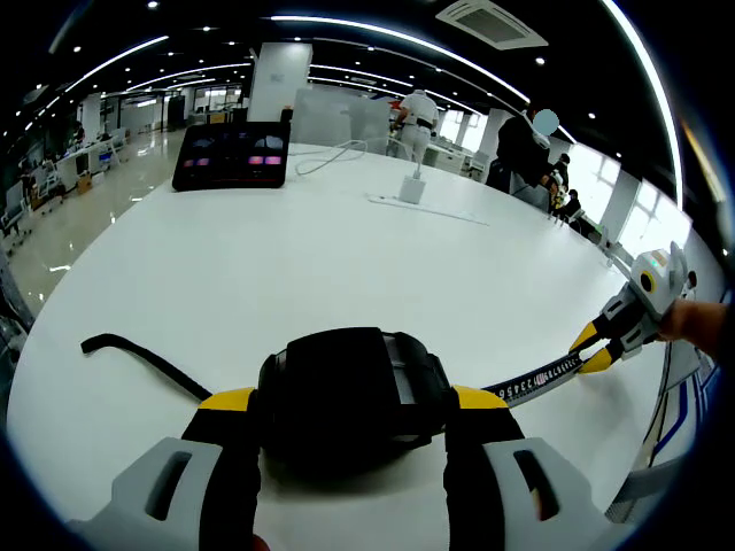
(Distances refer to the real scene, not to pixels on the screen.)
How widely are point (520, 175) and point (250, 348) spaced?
61.39 inches

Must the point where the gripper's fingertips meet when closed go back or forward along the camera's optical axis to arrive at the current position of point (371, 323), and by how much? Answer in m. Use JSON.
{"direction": "forward", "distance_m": 0.090}

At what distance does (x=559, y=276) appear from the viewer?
0.406 m

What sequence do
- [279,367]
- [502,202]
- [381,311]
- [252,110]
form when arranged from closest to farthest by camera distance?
[279,367]
[381,311]
[502,202]
[252,110]

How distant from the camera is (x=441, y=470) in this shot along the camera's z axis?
11.3cm

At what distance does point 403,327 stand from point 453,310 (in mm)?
68

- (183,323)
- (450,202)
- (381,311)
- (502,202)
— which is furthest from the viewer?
(502,202)

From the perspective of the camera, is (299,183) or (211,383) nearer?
(211,383)

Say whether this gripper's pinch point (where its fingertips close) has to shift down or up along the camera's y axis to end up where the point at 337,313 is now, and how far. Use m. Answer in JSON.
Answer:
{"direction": "up", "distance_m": 0.029}

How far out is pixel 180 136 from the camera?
10.759 ft

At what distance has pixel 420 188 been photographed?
1.493 ft

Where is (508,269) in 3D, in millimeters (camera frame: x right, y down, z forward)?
(245, -17, 353)

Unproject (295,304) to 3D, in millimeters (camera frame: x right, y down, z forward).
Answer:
(-57, 22, 203)

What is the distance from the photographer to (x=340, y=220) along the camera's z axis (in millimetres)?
346

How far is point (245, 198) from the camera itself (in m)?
0.353

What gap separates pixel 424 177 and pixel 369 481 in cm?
81.8

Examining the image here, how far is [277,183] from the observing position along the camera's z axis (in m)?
0.403

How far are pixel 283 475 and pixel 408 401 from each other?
0.095 m

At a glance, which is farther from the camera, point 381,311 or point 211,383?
point 381,311

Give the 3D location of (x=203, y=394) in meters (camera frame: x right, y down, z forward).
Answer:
(-0.095, 0.069, 0.111)

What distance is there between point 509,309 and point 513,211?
69.0 centimetres

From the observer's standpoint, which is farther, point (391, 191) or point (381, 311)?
point (391, 191)

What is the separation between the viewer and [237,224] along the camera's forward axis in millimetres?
284

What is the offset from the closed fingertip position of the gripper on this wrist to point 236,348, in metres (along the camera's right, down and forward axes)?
(-0.095, -0.008, 0.040)

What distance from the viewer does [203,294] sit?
184 mm

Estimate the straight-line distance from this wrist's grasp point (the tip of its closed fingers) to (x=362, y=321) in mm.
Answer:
92

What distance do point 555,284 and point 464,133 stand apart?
647.0 centimetres
